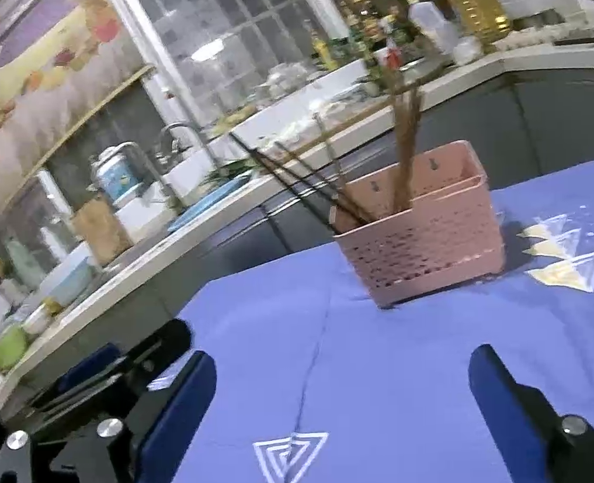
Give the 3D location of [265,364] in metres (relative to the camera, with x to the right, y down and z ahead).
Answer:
(-0.041, 0.149, 0.423)

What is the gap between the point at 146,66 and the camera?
48.94 inches

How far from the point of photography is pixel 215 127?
1301 millimetres

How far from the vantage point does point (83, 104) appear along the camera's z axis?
125.2 centimetres

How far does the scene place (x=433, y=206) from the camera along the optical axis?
1.073ft

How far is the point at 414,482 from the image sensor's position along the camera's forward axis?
203mm

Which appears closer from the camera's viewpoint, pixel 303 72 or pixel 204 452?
pixel 204 452

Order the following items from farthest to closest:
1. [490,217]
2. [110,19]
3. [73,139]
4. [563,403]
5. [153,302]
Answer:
[73,139] > [110,19] > [153,302] > [490,217] > [563,403]

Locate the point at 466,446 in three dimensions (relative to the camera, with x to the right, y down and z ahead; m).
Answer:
(0.115, 0.144, 0.204)

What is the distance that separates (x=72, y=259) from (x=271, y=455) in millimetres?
1499

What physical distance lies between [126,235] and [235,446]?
1230 millimetres

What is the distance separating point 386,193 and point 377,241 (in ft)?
0.281

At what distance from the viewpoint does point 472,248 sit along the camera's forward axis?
33.7 centimetres

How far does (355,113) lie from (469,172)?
0.593 meters

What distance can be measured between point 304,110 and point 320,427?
3.913 ft

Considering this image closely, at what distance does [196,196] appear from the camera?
125.7 centimetres

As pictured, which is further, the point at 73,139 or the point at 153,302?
the point at 73,139

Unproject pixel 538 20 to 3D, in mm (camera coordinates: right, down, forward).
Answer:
(774, -767, 841)

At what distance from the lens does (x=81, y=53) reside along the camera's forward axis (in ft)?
3.863

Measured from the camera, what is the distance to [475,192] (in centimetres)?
31.0

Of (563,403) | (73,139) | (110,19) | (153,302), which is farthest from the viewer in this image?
(73,139)

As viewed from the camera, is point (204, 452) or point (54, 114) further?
point (54, 114)

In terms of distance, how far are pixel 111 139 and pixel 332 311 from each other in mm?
1336
